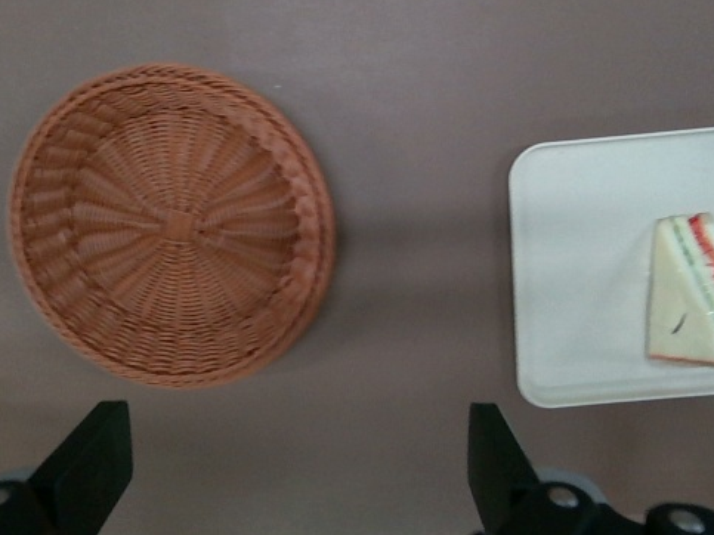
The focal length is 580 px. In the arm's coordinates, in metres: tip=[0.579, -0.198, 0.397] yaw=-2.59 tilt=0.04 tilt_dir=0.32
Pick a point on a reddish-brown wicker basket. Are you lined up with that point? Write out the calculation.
Reddish-brown wicker basket: at (173, 210)
Spot straight below the gripper: (348, 216)
Error right in the image ≈ -0.165 m
Error up in the image ≈ 0.009 m
Image right, in the arm's axes = (cos(yaw), sin(yaw)) = (cos(-2.59), sin(-2.59)) = (-0.852, -0.524)
Image up, in the arm's axes = (-sin(yaw), cos(yaw)) = (0.524, -0.852)
Move = error right × image right + error up × image up = -0.165 × (-0.852, -0.524) + 0.009 × (0.524, -0.852) = (0.145, 0.079) m
New position = tip + move = (0.579, -0.198) + (0.145, 0.079) = (0.724, -0.119) m
Distance to move = √(0.145² + 0.079²) = 0.165 m
Lined up (within 0.02 m)? 0.165 ≥ 0.02, so no
